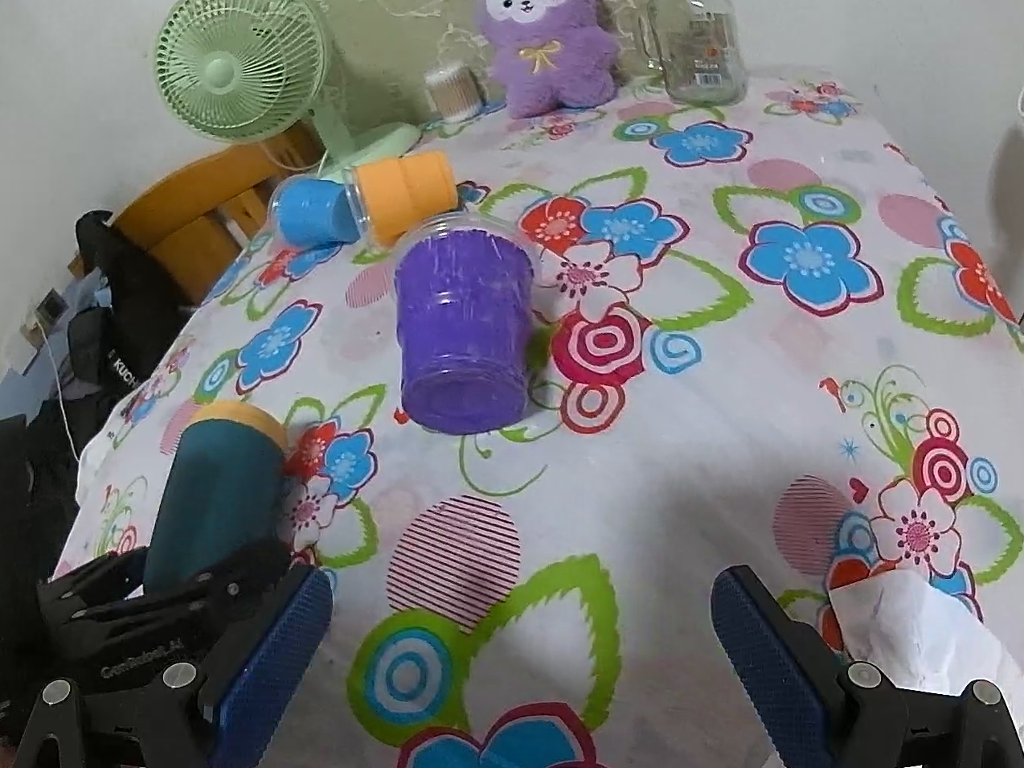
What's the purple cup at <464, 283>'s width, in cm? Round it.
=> Roughly 6 centimeters.
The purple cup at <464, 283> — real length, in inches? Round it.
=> Maybe 4 inches.
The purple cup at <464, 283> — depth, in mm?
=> 198 millimeters, roughly.
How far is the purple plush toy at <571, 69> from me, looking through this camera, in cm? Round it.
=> Approximately 40 centimeters.
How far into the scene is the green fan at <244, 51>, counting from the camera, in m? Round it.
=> Estimated at 0.32 meters.
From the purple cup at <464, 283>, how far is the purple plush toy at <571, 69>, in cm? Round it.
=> Just about 38 centimeters.
